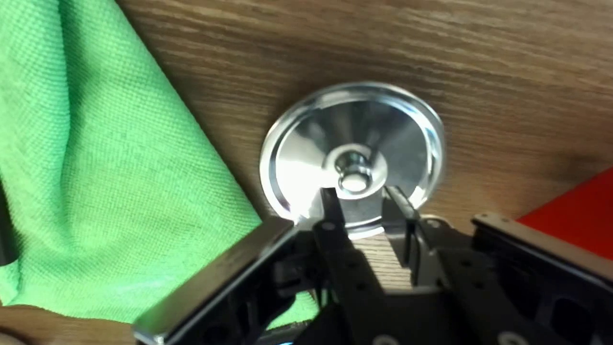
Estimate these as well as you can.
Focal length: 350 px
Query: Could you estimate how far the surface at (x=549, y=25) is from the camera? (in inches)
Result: 6.6
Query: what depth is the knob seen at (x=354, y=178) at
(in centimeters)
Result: 16.3
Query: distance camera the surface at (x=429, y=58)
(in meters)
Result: 0.177
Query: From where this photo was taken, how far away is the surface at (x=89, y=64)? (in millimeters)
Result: 160
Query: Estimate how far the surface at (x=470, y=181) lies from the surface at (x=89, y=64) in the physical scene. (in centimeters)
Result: 21.5
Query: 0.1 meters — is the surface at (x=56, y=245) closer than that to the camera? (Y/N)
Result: N
